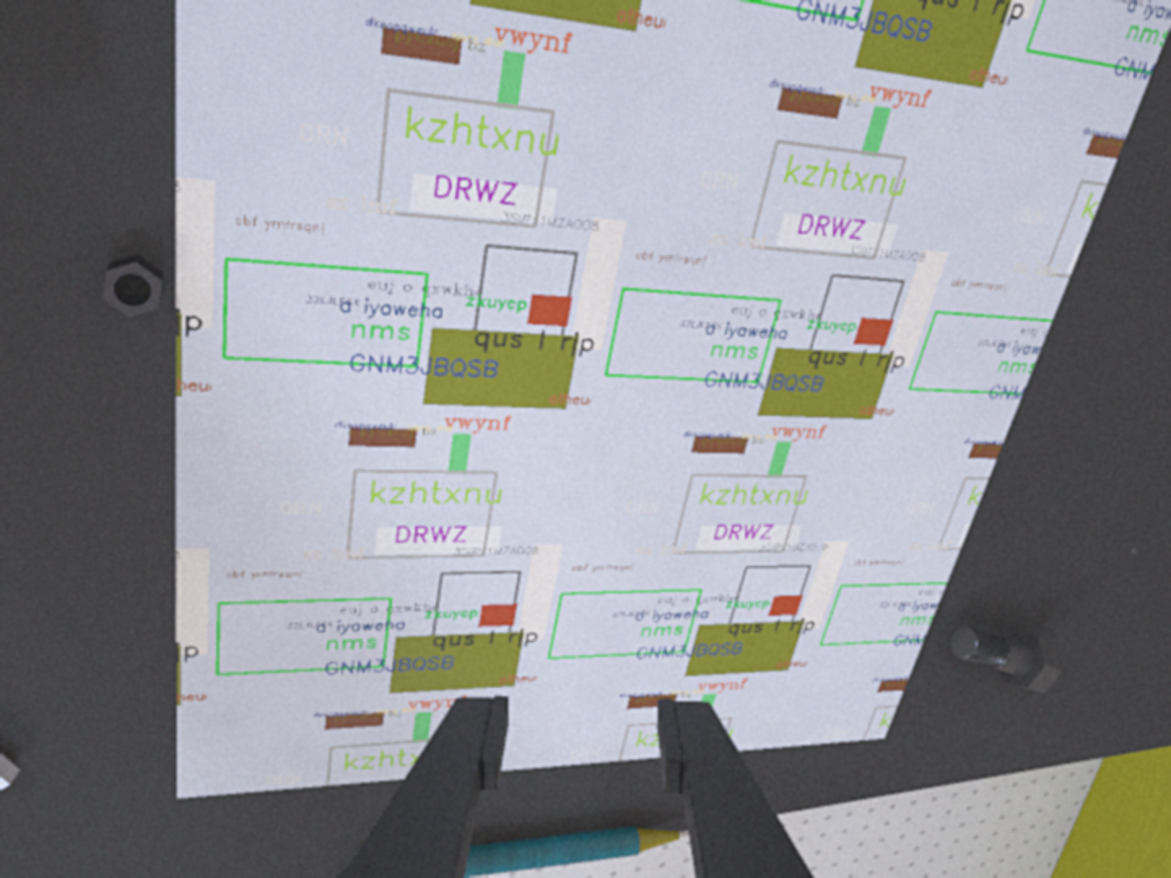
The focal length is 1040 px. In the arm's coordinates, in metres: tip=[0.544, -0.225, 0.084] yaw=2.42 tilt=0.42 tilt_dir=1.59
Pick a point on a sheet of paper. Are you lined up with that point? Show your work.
Sheet of paper: pixel (602, 355)
Spot straight below the gripper: (461, 406)
Offset right in the image ~ 0.032 m
Offset up in the image ~ 0.009 m
Image right, in the arm's axes = (cos(yaw), sin(yaw)) = (cos(2.42), sin(2.42)) = (-0.751, 0.661)
Image up, in the arm's axes = (-sin(yaw), cos(yaw)) = (-0.661, -0.751)
Move = offset right * image right + offset up * image up = 0.032 * (-0.751, 0.661) + 0.009 * (-0.661, -0.751) = (-0.030, 0.014) m
Goal = tip + move = (0.544, -0.225) + (-0.030, 0.014) = (0.514, -0.211) m
Length of the move = sqrt((-0.030)**2 + 0.014**2) = 0.033 m
Lined up (within 0.02 m)? 0.033 >= 0.02, so no
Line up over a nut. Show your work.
Nut: pixel (126, 299)
Spot straight below the gripper: (461, 406)
Offset right in the image ~ -0.065 m
Offset up in the image ~ 0.032 m
Image right, in the arm's axes = (cos(yaw), sin(yaw)) = (cos(2.42), sin(2.42)) = (-0.751, 0.661)
Image up, in the arm's axes = (-sin(yaw), cos(yaw)) = (-0.661, -0.751)
Move = offset right * image right + offset up * image up = -0.065 * (-0.751, 0.661) + 0.032 * (-0.661, -0.751) = (0.028, -0.067) m
Goal = tip + move = (0.544, -0.225) + (0.028, -0.067) = (0.572, -0.292) m
Length of the move = sqrt(0.028**2 + (-0.067)**2) = 0.073 m
Lined up already (within 0.02 m)? 0.073 >= 0.02, so no
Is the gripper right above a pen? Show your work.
Pen: pixel (565, 849)
Spot straight below the gripper: (461, 406)
Offset right in the image ~ 0.023 m
Offset up in the image ~ -0.145 m
Image right, in the arm's axes = (cos(yaw), sin(yaw)) = (cos(2.42), sin(2.42)) = (-0.751, 0.661)
Image up, in the arm's axes = (-sin(yaw), cos(yaw)) = (-0.661, -0.751)
Move = offset right * image right + offset up * image up = 0.023 * (-0.751, 0.661) + (-0.145) * (-0.661, -0.751) = (0.079, 0.124) m
Goal = tip + move = (0.544, -0.225) + (0.079, 0.124) = (0.623, -0.101) m
Length of the move = sqrt(0.079**2 + 0.124**2) = 0.147 m
Lined up (within 0.02 m)? 0.147 >= 0.02, so no
